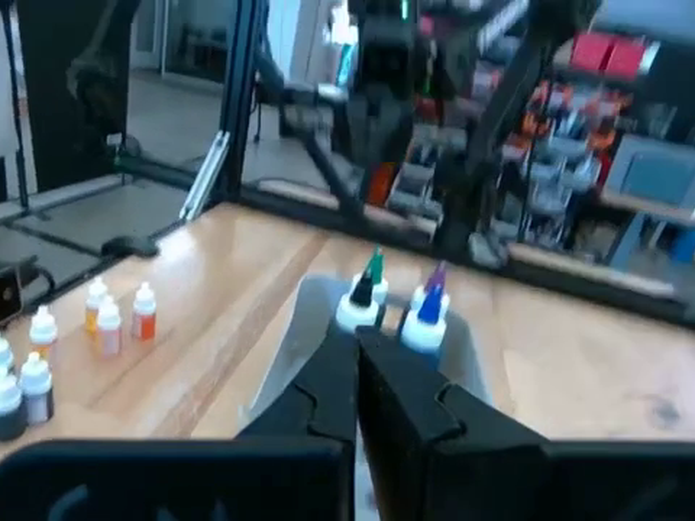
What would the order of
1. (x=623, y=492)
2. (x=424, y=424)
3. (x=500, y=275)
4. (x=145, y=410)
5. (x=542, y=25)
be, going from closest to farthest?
(x=623, y=492) < (x=424, y=424) < (x=145, y=410) < (x=542, y=25) < (x=500, y=275)

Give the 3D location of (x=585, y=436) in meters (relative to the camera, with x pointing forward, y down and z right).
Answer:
(0.410, 0.149, 0.200)

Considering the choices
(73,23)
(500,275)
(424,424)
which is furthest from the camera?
(73,23)

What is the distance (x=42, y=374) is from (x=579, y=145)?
223.9 centimetres

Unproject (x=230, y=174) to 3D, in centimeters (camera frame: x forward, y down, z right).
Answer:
(72.1, -13.4, -18.3)

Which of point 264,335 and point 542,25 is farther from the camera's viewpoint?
point 542,25

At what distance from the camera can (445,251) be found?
0.704m

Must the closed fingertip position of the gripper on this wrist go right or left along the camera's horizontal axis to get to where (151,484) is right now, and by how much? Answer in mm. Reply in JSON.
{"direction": "left", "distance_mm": 16}

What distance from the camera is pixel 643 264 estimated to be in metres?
3.592

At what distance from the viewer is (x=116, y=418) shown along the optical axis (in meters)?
0.305

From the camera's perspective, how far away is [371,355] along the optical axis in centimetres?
8.8

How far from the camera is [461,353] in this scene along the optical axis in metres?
0.354

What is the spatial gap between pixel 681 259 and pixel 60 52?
4464 mm

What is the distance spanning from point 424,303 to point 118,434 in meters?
0.222

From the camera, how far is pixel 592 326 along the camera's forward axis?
61.8 centimetres

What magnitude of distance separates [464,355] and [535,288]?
0.385 metres

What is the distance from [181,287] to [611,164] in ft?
7.034

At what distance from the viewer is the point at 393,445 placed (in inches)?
2.95

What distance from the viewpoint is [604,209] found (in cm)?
231.4

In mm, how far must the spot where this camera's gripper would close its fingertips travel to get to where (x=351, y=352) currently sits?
21

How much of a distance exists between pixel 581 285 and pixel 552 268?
53mm

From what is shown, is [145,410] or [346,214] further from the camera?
[346,214]

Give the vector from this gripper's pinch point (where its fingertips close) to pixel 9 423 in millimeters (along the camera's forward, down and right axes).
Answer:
(154, 79, -205)

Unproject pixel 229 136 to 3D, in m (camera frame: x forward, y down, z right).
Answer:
(0.694, -0.186, -0.179)

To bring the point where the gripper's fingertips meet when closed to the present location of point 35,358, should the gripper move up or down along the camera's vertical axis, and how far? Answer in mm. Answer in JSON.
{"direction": "down", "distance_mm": 43}

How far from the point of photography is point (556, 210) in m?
2.167

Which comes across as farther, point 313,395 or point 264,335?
point 264,335
